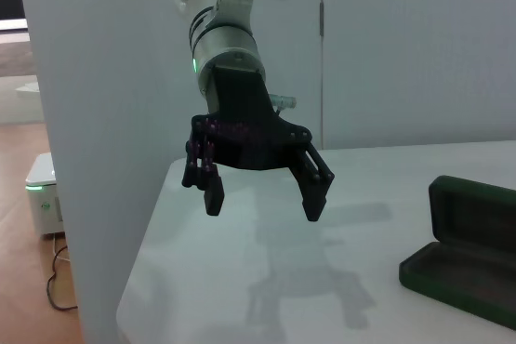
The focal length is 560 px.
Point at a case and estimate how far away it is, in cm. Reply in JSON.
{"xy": [475, 250], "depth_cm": 48.3}
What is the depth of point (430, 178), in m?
0.67
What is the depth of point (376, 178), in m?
0.67
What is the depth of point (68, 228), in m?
0.81
